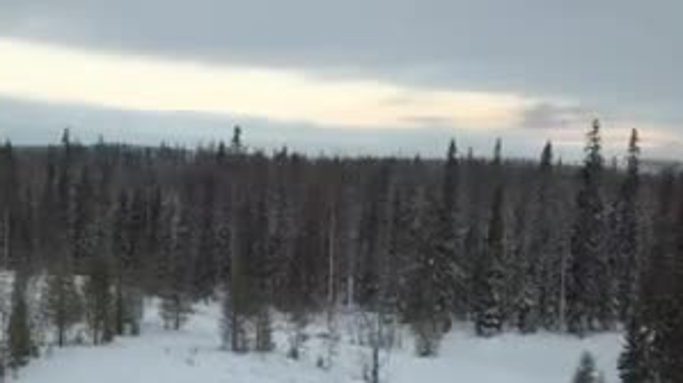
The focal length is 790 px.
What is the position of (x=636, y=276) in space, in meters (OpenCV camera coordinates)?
(21.94, 6.40, 59.64)

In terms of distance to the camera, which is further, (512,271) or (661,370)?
(512,271)

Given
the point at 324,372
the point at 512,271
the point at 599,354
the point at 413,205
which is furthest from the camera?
the point at 413,205

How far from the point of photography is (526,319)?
58.3 metres

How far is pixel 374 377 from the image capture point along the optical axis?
7786mm

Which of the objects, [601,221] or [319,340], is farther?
[601,221]

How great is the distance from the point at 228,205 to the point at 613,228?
35409 mm

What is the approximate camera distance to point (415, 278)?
57.6 m

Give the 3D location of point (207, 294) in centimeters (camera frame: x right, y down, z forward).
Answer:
(-1152, 889, 6683)

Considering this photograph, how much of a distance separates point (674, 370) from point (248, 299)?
1900 centimetres

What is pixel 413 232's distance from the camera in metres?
65.4

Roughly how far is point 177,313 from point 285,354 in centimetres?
795

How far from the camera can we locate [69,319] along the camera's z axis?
32.0m

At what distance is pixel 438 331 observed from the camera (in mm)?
49162

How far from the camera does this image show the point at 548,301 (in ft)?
202

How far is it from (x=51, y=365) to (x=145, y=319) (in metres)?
15.9

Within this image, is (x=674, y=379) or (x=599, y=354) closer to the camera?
(x=674, y=379)

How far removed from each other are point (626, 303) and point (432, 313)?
17.9m

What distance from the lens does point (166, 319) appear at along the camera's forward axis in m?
38.1

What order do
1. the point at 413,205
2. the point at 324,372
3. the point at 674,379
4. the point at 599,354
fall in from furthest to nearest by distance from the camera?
the point at 413,205 → the point at 599,354 → the point at 674,379 → the point at 324,372

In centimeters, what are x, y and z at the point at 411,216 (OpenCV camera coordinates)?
(600, 225, 6843)

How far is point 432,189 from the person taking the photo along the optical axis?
78385 millimetres

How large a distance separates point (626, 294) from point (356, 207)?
27.3 metres
